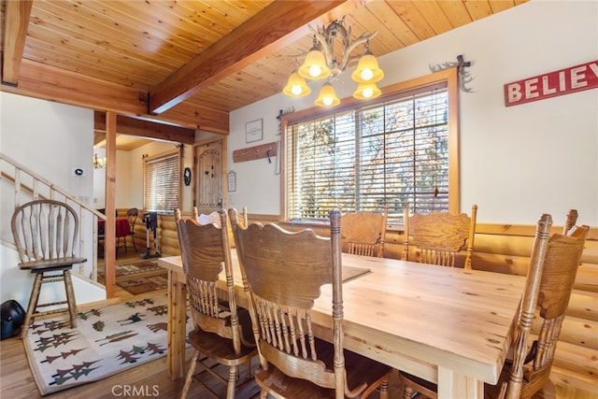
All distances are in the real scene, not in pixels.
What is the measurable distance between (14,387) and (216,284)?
161 cm

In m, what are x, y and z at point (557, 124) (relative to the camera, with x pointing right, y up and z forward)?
(1.61, 0.47, 1.80)

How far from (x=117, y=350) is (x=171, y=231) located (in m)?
3.54

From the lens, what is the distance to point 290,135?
3.41 metres

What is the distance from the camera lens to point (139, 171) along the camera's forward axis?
7312 millimetres

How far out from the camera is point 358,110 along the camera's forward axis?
9.23 ft

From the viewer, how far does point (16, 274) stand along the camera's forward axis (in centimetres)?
276

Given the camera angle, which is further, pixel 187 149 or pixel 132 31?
pixel 187 149

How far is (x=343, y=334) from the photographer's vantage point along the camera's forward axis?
915 mm

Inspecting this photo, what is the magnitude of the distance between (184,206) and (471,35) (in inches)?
187

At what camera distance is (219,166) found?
4.44 metres

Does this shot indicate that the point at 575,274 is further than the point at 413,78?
No

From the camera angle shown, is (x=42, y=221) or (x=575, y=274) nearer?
(x=575, y=274)

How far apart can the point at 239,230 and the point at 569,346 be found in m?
2.07

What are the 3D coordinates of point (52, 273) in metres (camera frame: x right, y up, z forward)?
(-2.51, -0.75, 2.95)

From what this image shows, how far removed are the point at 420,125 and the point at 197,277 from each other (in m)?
2.07

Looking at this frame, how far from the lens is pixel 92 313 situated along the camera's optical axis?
2936 millimetres

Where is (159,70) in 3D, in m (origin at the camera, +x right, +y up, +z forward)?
(-1.39, 1.29, 2.88)

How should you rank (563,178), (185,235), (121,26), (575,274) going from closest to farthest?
(575,274)
(185,235)
(563,178)
(121,26)

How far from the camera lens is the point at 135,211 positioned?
646cm

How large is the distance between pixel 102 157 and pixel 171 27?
695 centimetres

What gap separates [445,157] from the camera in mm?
2277

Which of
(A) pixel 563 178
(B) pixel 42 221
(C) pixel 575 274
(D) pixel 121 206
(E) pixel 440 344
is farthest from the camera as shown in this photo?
(D) pixel 121 206
